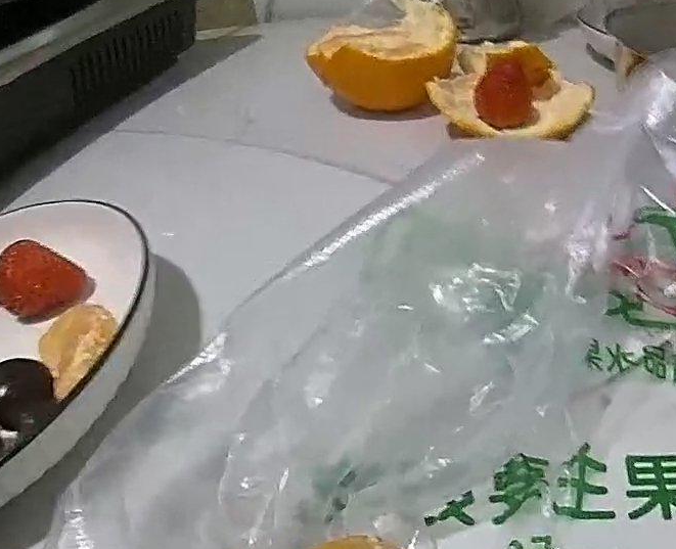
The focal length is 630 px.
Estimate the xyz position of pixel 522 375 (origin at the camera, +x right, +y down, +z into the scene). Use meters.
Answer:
(0.048, 0.025, 0.156)

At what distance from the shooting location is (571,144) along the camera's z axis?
0.176 m

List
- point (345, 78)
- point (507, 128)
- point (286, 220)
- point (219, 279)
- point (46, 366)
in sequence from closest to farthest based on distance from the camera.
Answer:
point (46, 366), point (219, 279), point (286, 220), point (507, 128), point (345, 78)

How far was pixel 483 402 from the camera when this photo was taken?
0.504 ft

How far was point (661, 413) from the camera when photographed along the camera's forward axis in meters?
0.174

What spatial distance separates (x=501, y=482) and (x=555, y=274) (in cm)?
5.9

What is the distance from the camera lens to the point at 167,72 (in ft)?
1.824

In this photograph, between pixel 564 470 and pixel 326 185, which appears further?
pixel 326 185

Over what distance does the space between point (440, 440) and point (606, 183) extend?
8.7cm

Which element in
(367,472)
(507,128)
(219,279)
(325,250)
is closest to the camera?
(367,472)

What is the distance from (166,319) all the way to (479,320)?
139 mm

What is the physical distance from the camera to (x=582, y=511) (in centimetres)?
15.2

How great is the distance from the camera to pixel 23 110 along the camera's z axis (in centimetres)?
39.7

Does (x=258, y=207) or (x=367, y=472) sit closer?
(x=367, y=472)

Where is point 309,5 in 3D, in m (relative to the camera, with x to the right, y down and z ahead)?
(-0.028, -0.294, 0.637)

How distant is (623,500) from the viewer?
153 millimetres

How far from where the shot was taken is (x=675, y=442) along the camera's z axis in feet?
0.540

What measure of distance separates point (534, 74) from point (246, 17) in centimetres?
43.1

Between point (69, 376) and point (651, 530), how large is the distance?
180mm

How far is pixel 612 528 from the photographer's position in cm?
14.6

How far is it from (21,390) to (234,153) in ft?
0.704

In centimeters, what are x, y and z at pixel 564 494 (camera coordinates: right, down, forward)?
(6.3, 5.8, 15.7)

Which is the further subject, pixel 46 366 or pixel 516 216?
pixel 46 366
